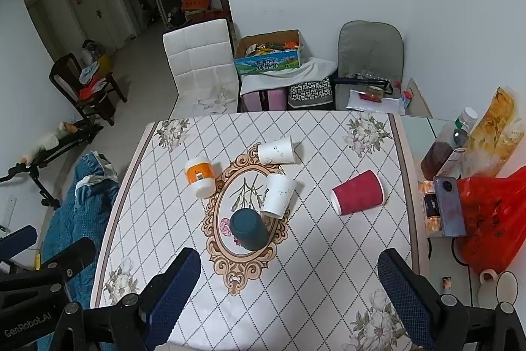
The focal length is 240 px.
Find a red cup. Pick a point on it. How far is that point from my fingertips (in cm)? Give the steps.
Where the fingertips would meet: at (292, 251), depth ≈ 12.9 cm
Red cup: at (362, 192), depth ≈ 54.8 cm
Ahead = object depth - fingertip depth = 54.8 - 12.9 = 41.9 cm
Right of the fingertips ≈ 17.3 cm
Down from the fingertips ≈ -2.3 cm
Straight-line distance = √(ahead² + right² + down²) = √(41.9² + 17.3² + (-2.3)²) = 45.4 cm
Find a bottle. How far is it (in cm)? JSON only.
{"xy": [451, 140], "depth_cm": 46.4}
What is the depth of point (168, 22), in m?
2.85
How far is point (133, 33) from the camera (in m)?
3.11
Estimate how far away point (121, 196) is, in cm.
67.1
